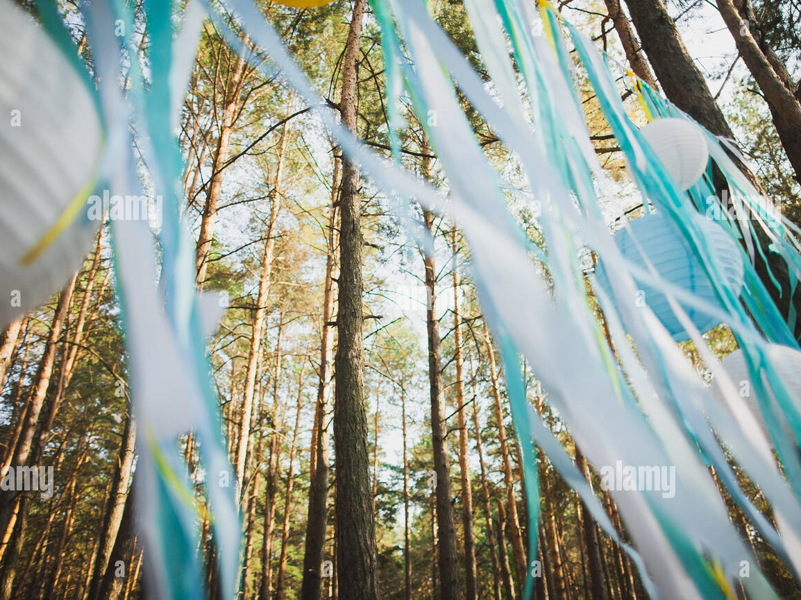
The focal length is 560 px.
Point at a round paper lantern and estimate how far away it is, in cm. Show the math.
Location: (677, 266)
Opposite edges: (617, 232), (736, 291)
Span in the image = sqrt((736 - 617)^2 + (291 - 232)^2) = 133 px
Physical span: about 33.0 cm
Distance = focal length * physical span / span in the image = 560 * 33.0 / 133 = 138.9 cm
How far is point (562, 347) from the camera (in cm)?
65.3
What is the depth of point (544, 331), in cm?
65.6
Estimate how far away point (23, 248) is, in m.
0.634
